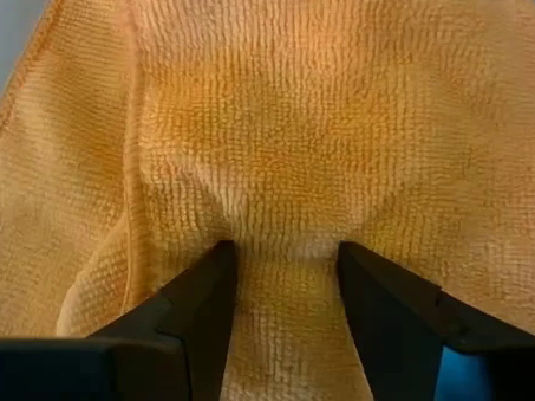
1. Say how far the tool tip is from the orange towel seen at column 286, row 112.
Roughly 4.2 cm.
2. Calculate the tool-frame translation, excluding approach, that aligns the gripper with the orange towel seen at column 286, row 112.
Left 0.1 cm / up 3.9 cm.
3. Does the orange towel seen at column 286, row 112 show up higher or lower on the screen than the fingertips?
Higher.
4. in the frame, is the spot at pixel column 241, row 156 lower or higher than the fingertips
Higher.
